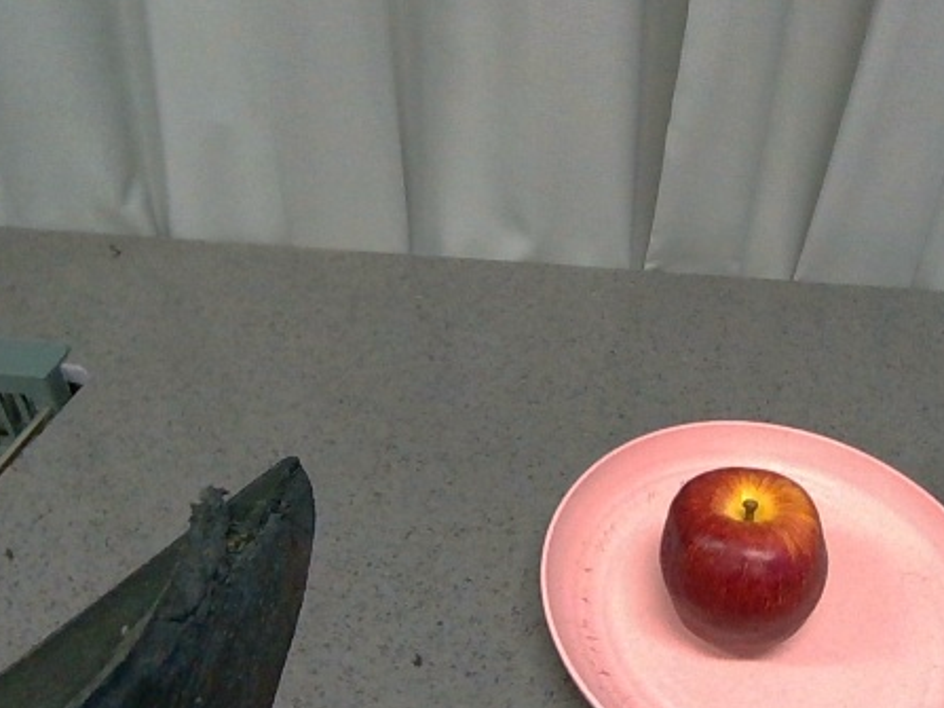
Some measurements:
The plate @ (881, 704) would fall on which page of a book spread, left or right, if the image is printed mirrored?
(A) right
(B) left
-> (B)
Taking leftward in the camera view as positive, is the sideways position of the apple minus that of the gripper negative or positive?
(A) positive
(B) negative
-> (B)
